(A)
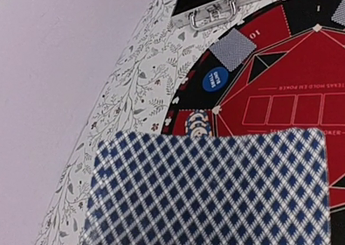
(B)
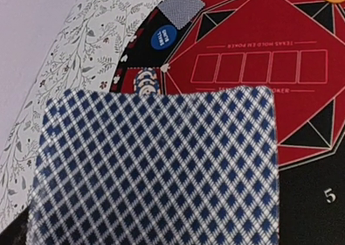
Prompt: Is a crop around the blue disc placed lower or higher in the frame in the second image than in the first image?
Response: higher

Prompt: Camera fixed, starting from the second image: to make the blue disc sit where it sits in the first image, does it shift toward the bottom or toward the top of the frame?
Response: toward the bottom

